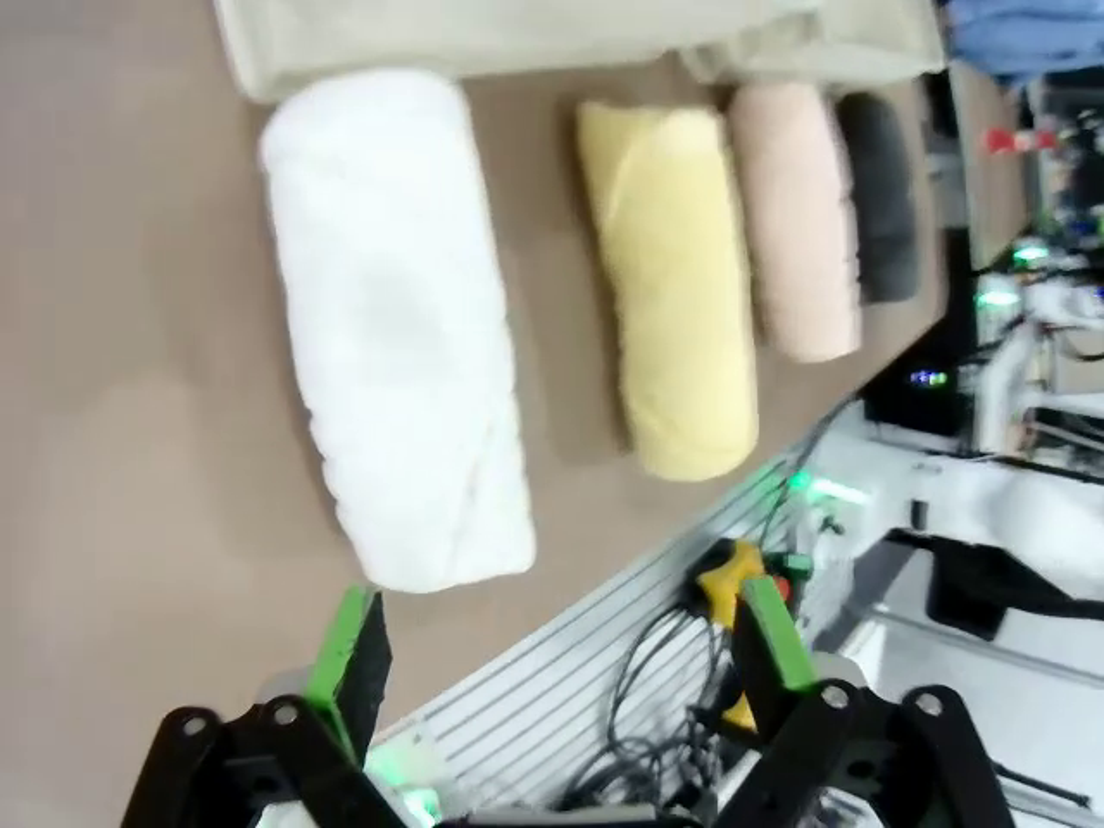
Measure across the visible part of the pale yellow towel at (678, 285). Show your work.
Real size ≈ 7.7 cm
Edges: (617, 296), (748, 273)
Size in the image = √((748 - 617)² + (296 - 273)²) = 133 px
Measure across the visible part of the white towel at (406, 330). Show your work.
Real size ≈ 8.3 cm
Edges: (294, 348), (503, 315)
Size in the image = √((503 - 294)² + (348 - 315)²) = 212 px
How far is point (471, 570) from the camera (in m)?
0.26
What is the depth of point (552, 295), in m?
0.35
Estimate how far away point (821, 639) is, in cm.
102.1
